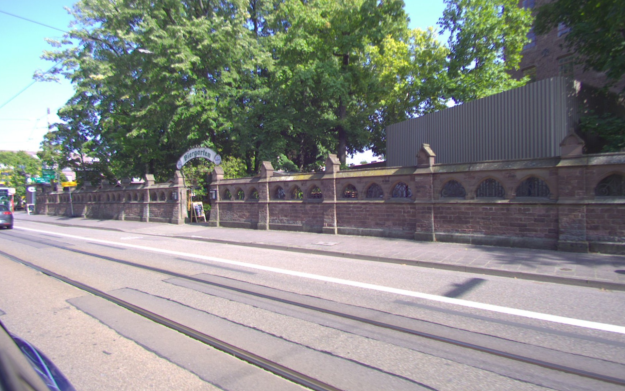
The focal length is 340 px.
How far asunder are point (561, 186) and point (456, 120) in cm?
492

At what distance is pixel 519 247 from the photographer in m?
8.37

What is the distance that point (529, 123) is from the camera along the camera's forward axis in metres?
10.0

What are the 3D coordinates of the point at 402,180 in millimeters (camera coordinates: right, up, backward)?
(2820, 467, -10579)

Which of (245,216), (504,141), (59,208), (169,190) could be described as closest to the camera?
(504,141)

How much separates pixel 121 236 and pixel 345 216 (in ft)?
32.2

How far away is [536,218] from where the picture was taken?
330 inches

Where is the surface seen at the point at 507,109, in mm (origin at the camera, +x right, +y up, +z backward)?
(6109, 2622, -10626)

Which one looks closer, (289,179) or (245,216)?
(289,179)

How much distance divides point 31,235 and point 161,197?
6.44m

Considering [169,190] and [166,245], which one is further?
[169,190]

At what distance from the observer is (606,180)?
25.3 feet

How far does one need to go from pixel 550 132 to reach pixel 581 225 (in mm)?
2987

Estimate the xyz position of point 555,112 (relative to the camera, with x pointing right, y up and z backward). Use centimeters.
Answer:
(674, 224, -940)

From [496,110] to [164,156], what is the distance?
27.5 metres

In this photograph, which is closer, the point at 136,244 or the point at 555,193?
the point at 555,193

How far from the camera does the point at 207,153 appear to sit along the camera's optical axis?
17.2 m

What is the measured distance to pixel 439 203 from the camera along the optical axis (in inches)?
387

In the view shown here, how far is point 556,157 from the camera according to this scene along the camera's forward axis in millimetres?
8191

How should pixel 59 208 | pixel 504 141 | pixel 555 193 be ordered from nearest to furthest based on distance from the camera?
pixel 555 193 < pixel 504 141 < pixel 59 208

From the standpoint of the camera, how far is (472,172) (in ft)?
30.5

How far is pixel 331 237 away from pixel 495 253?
4942 mm

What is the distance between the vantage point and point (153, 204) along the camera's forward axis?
20.4m
